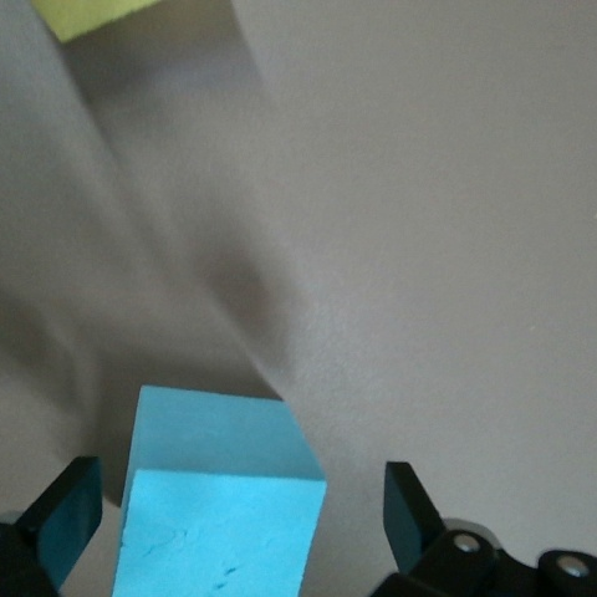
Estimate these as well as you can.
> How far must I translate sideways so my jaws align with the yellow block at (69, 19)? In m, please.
Left: 0.052 metres
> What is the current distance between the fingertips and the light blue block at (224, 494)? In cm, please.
Approx. 2.1 centimetres
